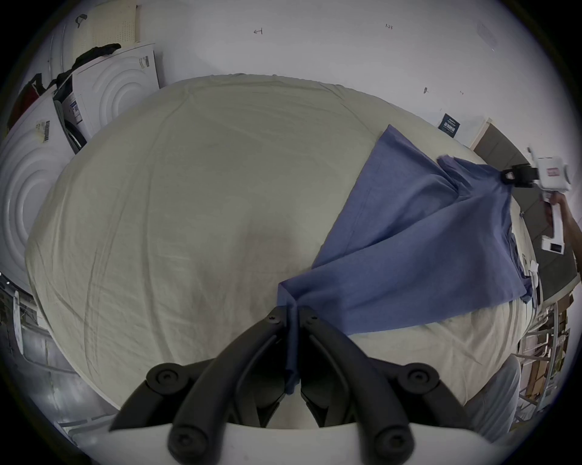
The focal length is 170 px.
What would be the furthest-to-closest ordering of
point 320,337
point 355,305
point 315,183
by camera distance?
1. point 315,183
2. point 355,305
3. point 320,337

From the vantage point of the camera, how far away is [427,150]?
0.344m

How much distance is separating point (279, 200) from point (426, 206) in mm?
225

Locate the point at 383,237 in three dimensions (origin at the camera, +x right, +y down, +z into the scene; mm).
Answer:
(103, 5, 176)

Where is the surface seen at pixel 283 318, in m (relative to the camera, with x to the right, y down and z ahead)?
(-0.004, 0.048, 0.088)

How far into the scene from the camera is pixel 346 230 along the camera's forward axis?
0.172 m

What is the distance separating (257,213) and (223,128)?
197 mm

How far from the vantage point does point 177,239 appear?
14.2 cm

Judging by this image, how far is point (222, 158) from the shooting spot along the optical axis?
20.4cm

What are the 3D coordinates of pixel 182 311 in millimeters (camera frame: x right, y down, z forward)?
(-88, 64, 113)

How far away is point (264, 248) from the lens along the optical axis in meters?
0.150

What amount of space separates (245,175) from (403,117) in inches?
28.94

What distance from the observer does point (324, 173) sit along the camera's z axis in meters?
0.209

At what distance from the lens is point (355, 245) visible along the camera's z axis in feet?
0.541

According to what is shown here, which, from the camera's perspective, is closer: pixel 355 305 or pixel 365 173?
pixel 355 305

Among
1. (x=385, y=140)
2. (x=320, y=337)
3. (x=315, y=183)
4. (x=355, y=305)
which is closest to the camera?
(x=320, y=337)

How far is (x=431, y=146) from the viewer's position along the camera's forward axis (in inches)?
14.72

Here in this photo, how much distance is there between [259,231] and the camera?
0.516 ft

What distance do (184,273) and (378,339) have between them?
18.9cm

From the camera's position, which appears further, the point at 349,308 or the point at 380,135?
the point at 380,135

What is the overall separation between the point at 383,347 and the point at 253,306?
13.1cm

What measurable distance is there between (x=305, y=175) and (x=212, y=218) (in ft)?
0.390
